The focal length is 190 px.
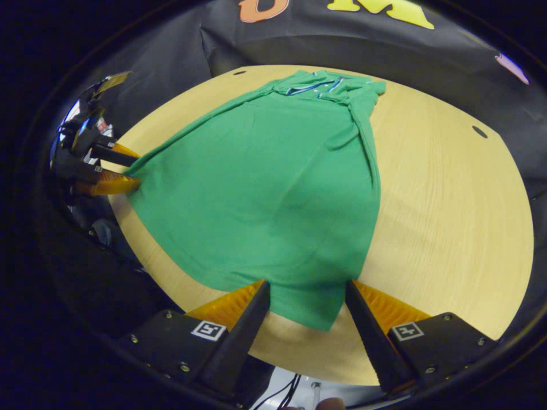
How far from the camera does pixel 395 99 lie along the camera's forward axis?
280mm

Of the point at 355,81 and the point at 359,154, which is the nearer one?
the point at 359,154

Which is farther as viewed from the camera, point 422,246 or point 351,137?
point 351,137

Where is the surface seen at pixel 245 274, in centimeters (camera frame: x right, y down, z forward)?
(-2.6, 6.5, 14.4)

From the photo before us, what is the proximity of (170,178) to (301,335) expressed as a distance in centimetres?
25.9

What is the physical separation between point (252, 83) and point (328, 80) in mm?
204

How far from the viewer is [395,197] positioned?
15.6cm

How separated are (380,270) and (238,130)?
27.4cm

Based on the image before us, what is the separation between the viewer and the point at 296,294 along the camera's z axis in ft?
0.422

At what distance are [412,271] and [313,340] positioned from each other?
0.358ft

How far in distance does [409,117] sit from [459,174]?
0.162 metres

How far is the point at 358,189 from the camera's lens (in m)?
0.167

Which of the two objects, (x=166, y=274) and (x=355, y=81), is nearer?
(x=166, y=274)

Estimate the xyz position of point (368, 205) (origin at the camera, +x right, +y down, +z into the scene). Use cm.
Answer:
(8.9, 0.1, 15.6)

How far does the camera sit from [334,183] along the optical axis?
17.5 centimetres

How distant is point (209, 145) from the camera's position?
250 mm

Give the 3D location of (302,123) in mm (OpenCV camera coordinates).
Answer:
(38, -136, 243)

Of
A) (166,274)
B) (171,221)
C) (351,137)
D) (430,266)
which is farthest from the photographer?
(351,137)

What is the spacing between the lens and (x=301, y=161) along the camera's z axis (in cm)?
20.0

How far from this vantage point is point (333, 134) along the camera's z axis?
219 mm

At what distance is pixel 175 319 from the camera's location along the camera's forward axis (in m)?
0.067

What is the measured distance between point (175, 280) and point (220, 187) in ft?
0.408

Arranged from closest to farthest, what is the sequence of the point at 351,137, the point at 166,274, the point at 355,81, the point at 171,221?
the point at 166,274
the point at 171,221
the point at 351,137
the point at 355,81
